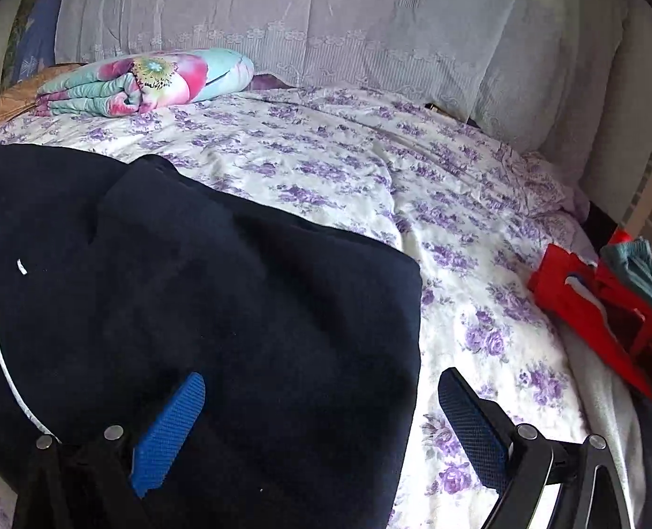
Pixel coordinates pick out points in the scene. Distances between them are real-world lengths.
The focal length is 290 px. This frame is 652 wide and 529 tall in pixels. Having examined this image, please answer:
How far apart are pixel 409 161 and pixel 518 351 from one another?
0.404 metres

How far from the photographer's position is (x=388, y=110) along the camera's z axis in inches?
22.87

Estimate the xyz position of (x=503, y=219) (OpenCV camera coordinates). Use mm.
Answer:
(325, -89, 458)

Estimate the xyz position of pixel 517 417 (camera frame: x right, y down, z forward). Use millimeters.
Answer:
(126, 96, 138)

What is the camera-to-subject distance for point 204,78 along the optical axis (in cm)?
46.4

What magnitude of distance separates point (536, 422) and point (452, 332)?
9.4 cm

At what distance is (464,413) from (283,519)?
0.242 feet

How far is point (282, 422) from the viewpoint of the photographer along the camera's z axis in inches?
3.87

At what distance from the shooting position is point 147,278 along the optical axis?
12.5cm

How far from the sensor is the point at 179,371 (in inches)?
4.06

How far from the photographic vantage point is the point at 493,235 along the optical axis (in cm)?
37.3

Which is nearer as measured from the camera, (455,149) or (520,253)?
(520,253)

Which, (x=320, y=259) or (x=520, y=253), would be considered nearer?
(x=320, y=259)

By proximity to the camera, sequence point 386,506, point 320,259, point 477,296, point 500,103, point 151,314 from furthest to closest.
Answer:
point 500,103 → point 477,296 → point 320,259 → point 151,314 → point 386,506

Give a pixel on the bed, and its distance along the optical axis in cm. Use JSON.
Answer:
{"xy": [416, 215], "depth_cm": 33.1}

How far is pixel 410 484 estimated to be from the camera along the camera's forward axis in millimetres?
97

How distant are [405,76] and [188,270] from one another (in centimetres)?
69.9

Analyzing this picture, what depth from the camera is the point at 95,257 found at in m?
0.120
